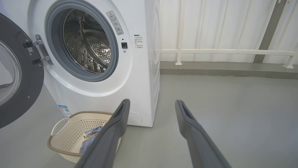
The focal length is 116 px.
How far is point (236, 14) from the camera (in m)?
0.938
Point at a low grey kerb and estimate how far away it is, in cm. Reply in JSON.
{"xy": [221, 68], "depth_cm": 108.6}
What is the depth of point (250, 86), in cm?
92.9
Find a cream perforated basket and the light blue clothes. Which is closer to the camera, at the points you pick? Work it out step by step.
Cream perforated basket: pixel (67, 135), depth: about 54.8 cm
Light blue clothes: pixel (89, 138), depth: about 49.2 cm
Depths: 49.2 < 54.8
Closer: light blue clothes
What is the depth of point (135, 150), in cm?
52.8
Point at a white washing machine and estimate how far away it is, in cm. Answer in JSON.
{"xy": [139, 82], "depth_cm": 47.9}
